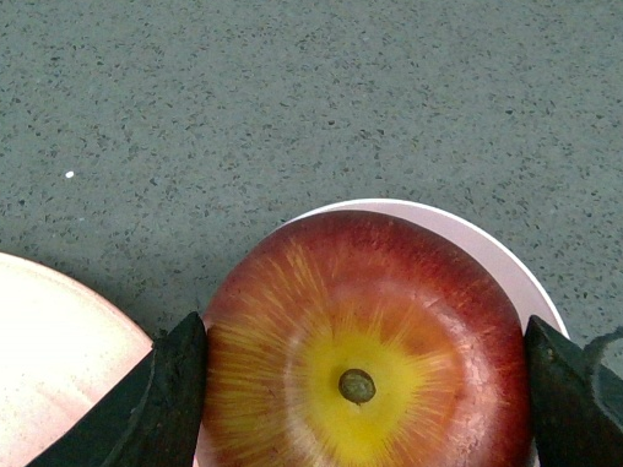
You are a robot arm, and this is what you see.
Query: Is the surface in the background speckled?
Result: Yes, it is grey with small dark speckles.
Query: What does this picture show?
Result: A gripper's dark fingers are around a red and yellow apple, above a pale round dish on a speckled grey surface.
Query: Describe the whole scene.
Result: A red apple with a yellow patch around its stem sits between two black gripper fingers. Behind it is the rim of a pale round dish, and part of another pale, pinkish round item shows at the lower left. The surface underneath is grey with dark speckles.
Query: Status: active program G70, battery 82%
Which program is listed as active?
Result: G70
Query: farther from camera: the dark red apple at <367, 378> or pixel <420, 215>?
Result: Pixel <420, 215>, it's more distant.
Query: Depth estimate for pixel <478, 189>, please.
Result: Close to 232mm.
